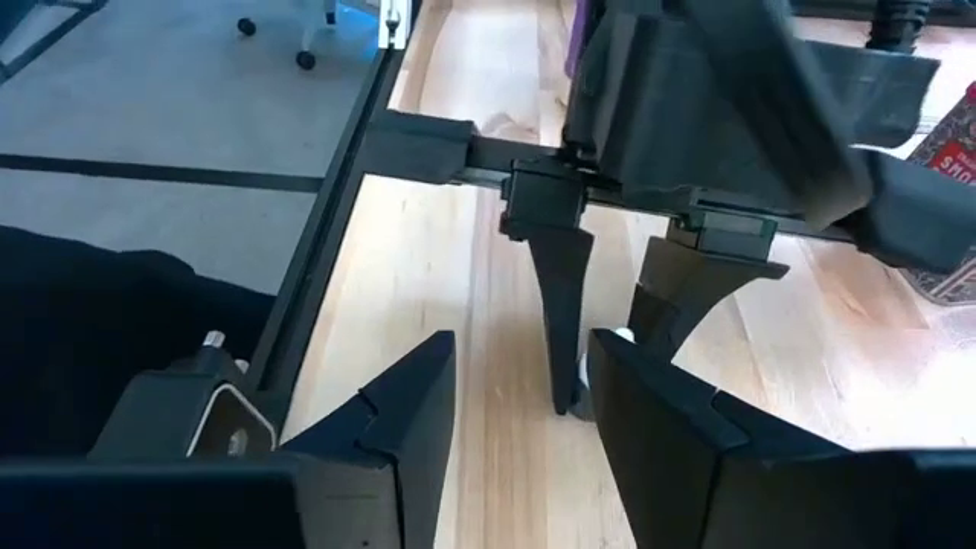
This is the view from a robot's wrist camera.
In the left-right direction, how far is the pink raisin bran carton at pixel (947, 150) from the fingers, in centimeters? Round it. right by 20 centimeters
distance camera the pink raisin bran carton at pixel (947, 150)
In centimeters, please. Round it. 22 centimeters
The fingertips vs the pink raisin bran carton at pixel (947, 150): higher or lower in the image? lower
